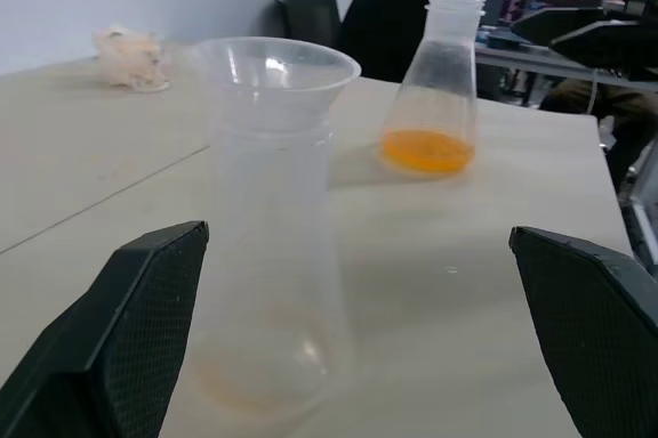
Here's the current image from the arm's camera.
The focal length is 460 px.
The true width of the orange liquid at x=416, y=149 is 0.041 metres.
